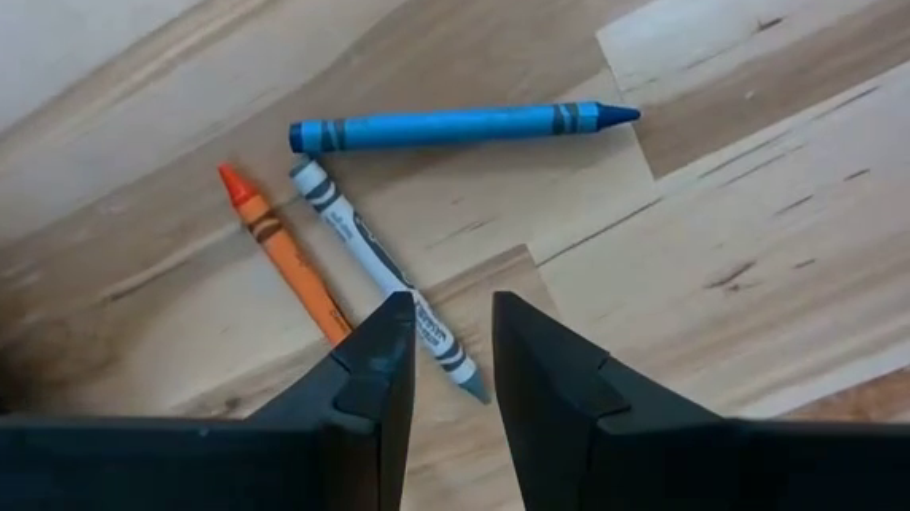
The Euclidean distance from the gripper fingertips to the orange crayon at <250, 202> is 7 cm.
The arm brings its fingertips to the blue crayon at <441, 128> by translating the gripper 0 cm left, 3 cm up and 4 cm forward.
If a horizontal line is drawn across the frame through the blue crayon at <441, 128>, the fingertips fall below it.
